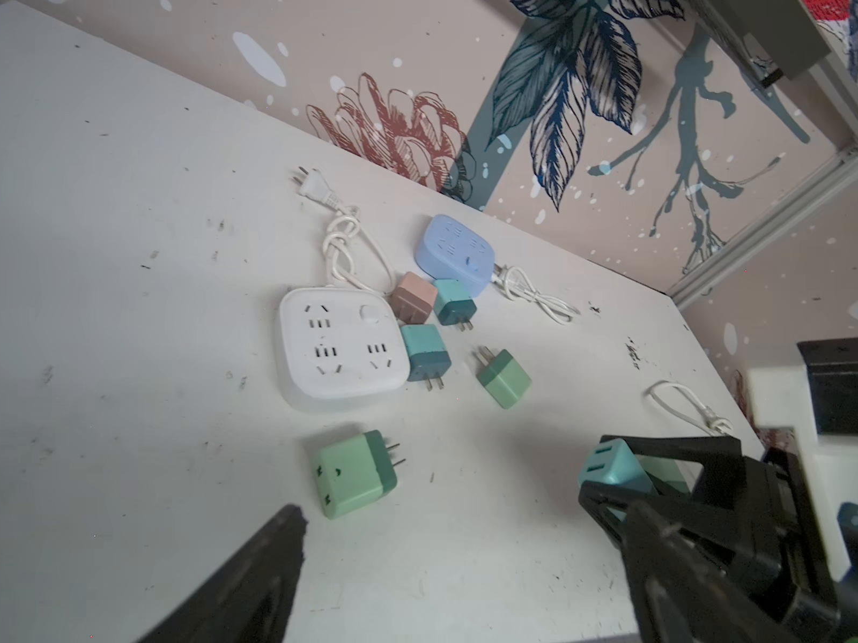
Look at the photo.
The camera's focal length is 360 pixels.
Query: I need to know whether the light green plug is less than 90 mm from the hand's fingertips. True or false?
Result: False
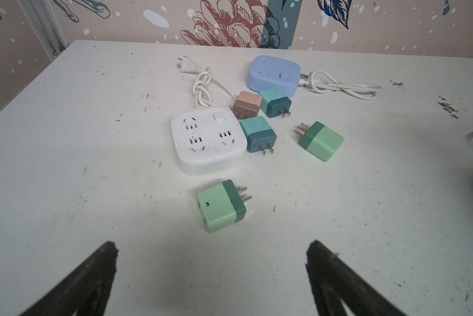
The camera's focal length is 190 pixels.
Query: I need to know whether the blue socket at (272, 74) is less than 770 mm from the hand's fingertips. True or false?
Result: True
